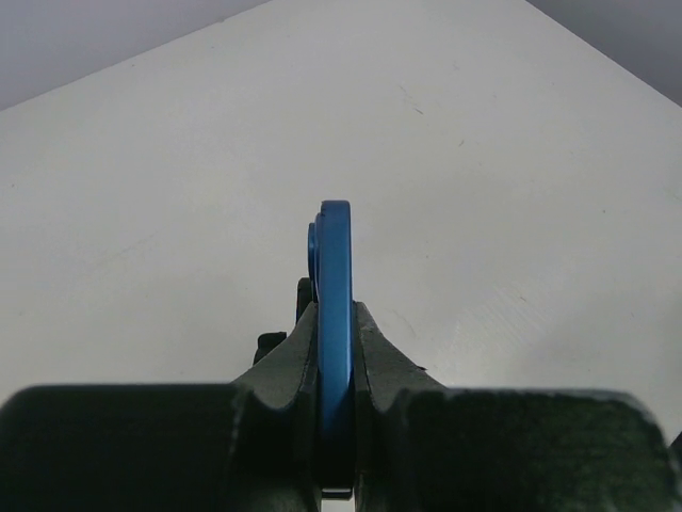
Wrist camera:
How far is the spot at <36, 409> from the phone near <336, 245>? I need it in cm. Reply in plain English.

The spot at <36, 409> and the phone near <336, 245> sit about 7.7 centimetres from each other.

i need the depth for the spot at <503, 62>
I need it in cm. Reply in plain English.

Seen from the camera, the spot at <503, 62> lies at a depth of 55.6 centimetres.

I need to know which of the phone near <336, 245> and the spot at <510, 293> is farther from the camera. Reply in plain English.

Given the phone near <336, 245> and the spot at <510, 293>, the farther one from the lens is the spot at <510, 293>.

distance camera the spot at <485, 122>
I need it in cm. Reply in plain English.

The photo places the spot at <485, 122> at a depth of 50.6 centimetres.

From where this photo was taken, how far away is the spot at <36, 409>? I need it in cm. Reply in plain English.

The spot at <36, 409> sits 3.3 centimetres from the camera.

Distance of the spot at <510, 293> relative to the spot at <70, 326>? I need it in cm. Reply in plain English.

The actual distance between the spot at <70, 326> and the spot at <510, 293> is close to 41.1 centimetres.

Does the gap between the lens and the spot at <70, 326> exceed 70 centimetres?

No.

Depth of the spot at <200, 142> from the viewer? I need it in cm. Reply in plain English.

The spot at <200, 142> lies at roughly 47.2 centimetres from the camera.

